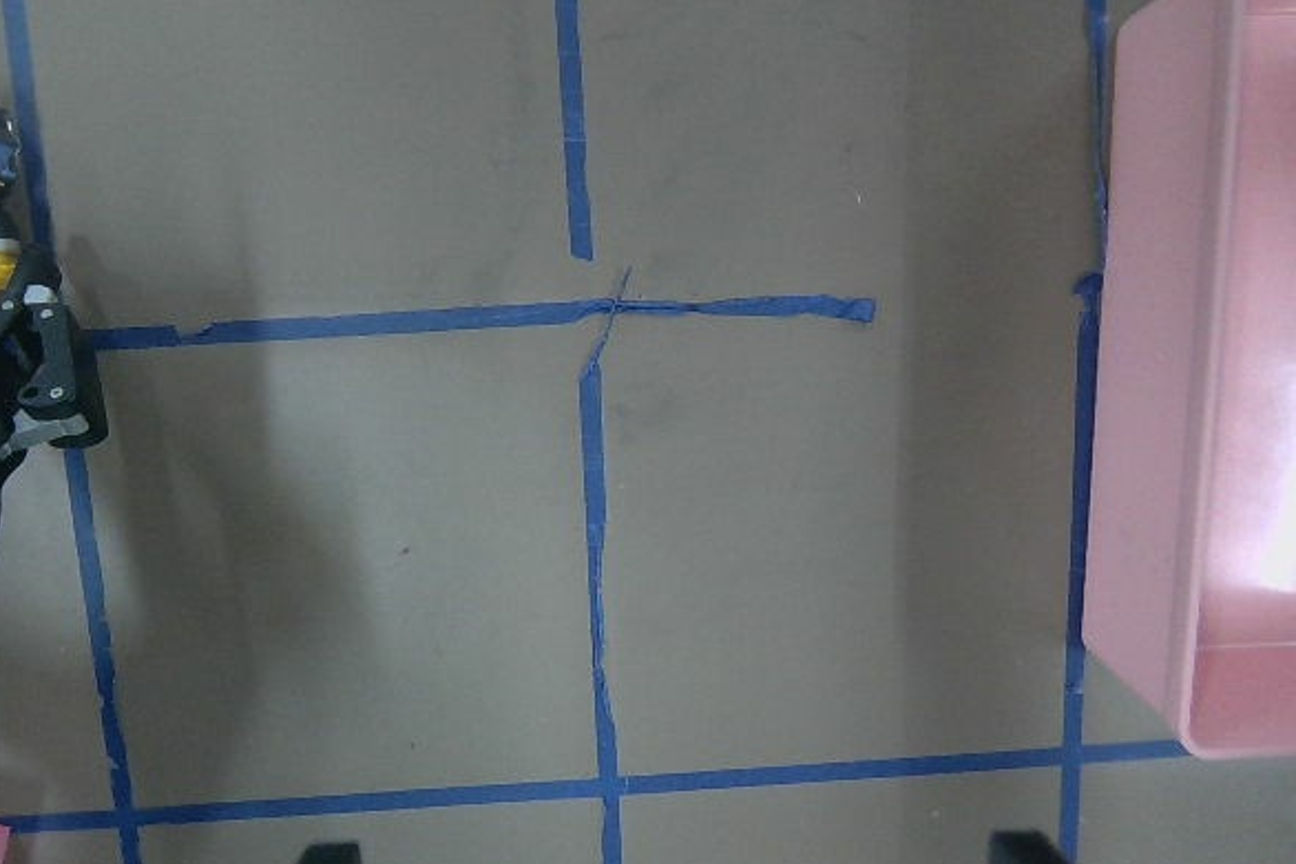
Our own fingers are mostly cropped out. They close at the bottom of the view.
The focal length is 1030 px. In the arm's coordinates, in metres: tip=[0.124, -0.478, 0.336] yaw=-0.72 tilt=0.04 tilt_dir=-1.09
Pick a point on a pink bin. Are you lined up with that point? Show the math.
Pink bin: at (1190, 588)
Where the gripper would land: (600, 531)
Offset right in the image ≈ 0.228 m
Offset up in the image ≈ -0.013 m
Image right, in the arm's axes = (cos(yaw), sin(yaw)) = (cos(-0.72), sin(-0.72)) = (0.752, -0.659)
Image up, in the arm's axes = (-sin(yaw), cos(yaw)) = (0.659, 0.752)
Move = offset right × image right + offset up × image up = 0.228 × (0.752, -0.659) + (-0.013) × (0.659, 0.752) = (0.163, -0.160) m
Target = tip + move = (0.124, -0.478) + (0.163, -0.160) = (0.287, -0.638) m
Distance to move = √(0.163² + (-0.160)²) = 0.228 m
Lined up (within 0.02 m)? 0.228 ≥ 0.02, so no
